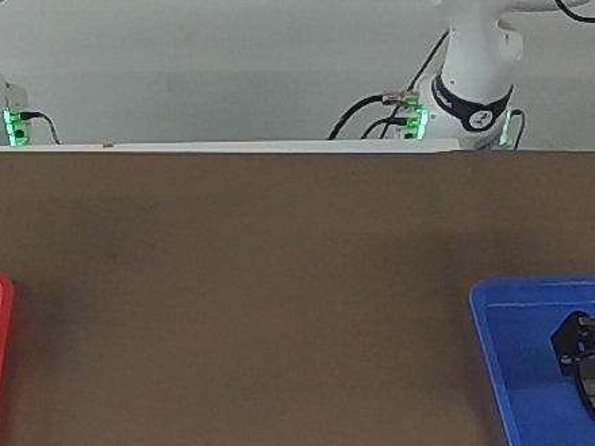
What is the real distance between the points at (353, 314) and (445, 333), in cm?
11.9
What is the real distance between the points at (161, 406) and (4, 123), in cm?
61.1
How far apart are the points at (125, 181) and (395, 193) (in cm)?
39.4
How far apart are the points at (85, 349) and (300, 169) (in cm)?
42.9
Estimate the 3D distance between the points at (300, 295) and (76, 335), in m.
0.296
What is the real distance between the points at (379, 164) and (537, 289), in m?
0.307
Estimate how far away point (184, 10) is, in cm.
176.4
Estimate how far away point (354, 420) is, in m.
0.990
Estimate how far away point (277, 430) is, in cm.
97.9
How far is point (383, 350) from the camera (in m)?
1.047
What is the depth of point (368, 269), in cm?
112.3
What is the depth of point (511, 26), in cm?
121.7
